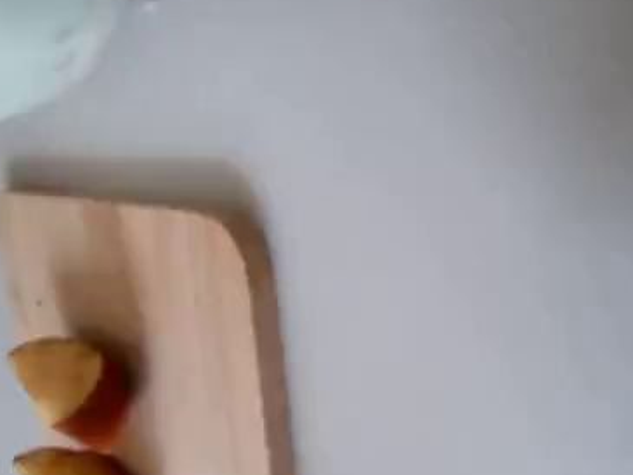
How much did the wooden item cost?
I can't tell its price from the photo.

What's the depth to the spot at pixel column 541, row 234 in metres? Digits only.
0.111

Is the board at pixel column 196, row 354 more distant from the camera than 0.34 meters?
Nope.

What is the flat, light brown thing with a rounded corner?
A wooden cutting board

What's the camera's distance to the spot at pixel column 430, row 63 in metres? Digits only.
0.118

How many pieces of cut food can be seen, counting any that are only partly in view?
There are two pieces in view, one of them cut off by the bottom edge.

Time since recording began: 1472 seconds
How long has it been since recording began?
1472 seconds

